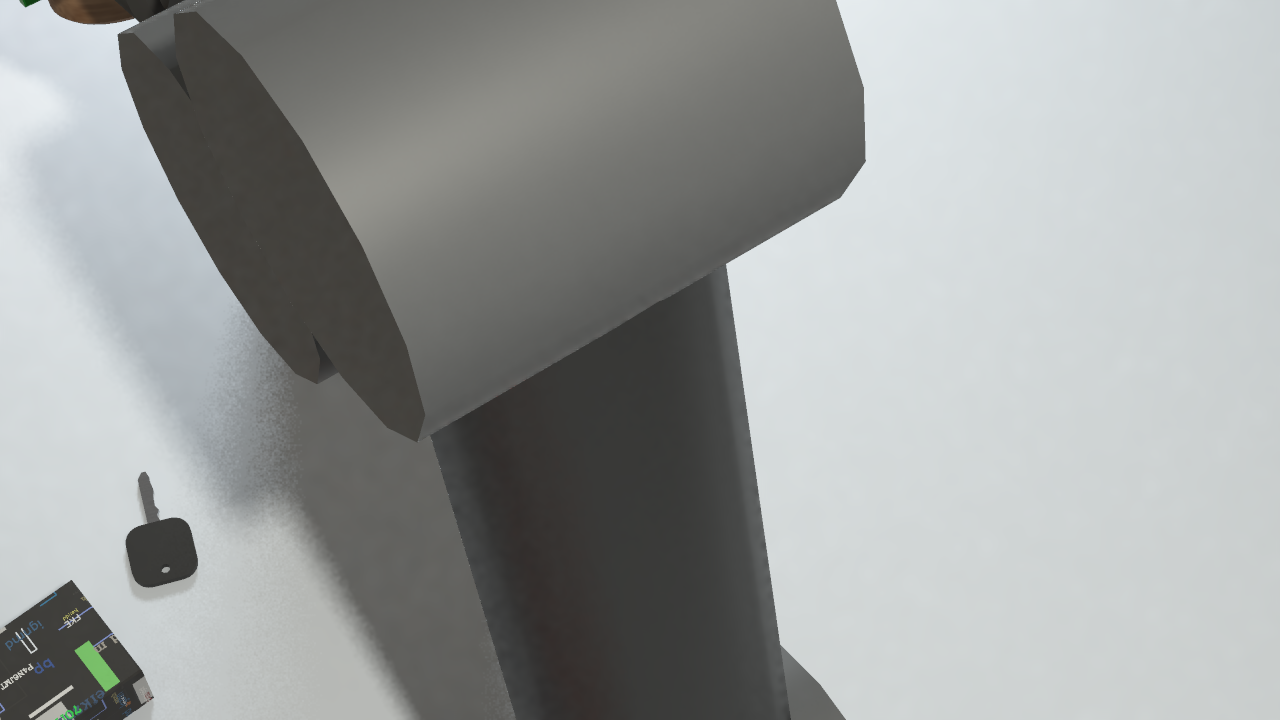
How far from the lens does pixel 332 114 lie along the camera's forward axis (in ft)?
1.603

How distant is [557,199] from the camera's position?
504 mm

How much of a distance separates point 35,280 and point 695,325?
57.5 cm

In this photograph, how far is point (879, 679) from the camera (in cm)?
100.2

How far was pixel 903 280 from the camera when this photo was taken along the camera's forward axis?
109.0cm

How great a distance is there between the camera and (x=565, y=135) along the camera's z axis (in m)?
0.501

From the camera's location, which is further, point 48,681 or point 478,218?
point 48,681

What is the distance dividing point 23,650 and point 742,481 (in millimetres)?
431

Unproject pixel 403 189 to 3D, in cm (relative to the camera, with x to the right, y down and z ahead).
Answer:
(-4.8, -3.4, 49.0)

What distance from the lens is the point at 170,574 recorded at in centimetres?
101.1

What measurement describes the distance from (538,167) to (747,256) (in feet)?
1.960

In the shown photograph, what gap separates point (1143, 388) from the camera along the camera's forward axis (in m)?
1.068

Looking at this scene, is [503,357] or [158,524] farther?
[158,524]

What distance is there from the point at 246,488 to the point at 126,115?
20.0cm

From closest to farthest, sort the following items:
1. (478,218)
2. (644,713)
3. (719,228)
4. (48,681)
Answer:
1. (478,218)
2. (719,228)
3. (644,713)
4. (48,681)

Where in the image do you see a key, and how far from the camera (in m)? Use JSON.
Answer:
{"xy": [160, 545], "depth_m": 1.017}

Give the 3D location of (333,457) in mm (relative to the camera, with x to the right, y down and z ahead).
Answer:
(-131, 42, 1042)

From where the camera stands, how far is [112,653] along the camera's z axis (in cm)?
96.3
